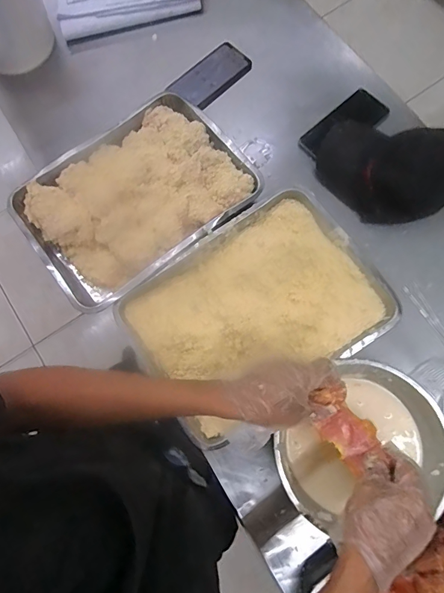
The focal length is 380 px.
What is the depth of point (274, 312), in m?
0.588
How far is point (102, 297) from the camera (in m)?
0.651
